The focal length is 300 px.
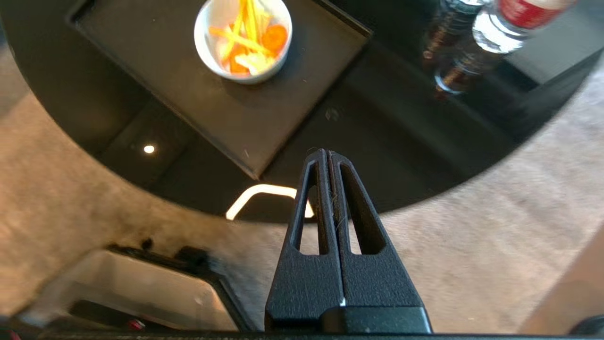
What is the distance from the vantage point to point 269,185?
39.6 cm

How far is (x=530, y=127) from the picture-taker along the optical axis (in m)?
0.370

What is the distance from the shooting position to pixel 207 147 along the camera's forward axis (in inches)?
16.05

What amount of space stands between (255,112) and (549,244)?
81.4 cm

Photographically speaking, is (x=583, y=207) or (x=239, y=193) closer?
(x=239, y=193)

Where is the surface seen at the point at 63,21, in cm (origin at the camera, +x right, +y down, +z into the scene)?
(-35.7, -22.3, 44.4)

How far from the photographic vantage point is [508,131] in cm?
37.3

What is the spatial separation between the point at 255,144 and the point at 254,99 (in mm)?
61

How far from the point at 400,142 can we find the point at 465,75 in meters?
0.120

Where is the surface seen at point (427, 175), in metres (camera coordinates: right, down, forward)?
(0.154, 0.004, 0.379)

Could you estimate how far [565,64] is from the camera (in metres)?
0.376

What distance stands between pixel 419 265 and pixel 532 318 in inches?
11.63

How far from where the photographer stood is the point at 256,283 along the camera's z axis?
879mm

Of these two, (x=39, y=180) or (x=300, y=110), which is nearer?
(x=300, y=110)

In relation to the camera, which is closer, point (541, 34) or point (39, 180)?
point (541, 34)

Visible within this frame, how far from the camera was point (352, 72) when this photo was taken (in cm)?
40.2

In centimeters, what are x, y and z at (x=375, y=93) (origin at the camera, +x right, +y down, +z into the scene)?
(9.3, -10.3, 39.8)

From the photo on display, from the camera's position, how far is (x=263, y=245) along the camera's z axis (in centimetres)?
90.4

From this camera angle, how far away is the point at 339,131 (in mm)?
397

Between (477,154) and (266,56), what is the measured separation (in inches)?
11.51

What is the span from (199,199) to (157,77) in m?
0.181
